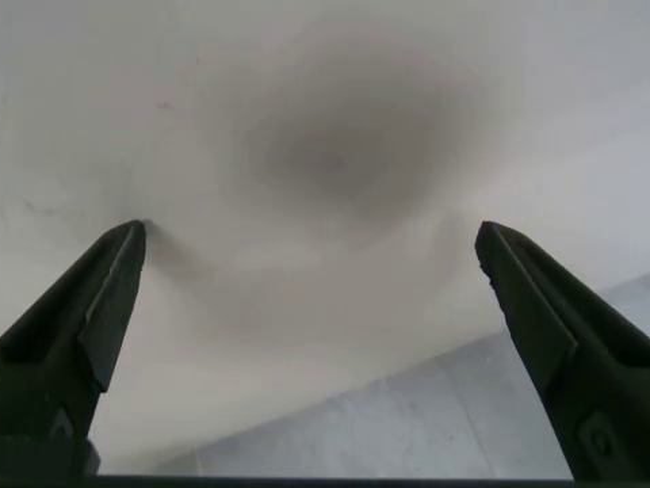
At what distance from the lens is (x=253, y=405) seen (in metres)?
0.34

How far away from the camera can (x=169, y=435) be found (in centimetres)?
34.5

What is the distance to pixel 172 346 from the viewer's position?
0.646ft

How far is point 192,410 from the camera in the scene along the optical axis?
0.977 feet

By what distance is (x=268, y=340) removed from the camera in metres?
0.22

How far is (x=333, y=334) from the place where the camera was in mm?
248
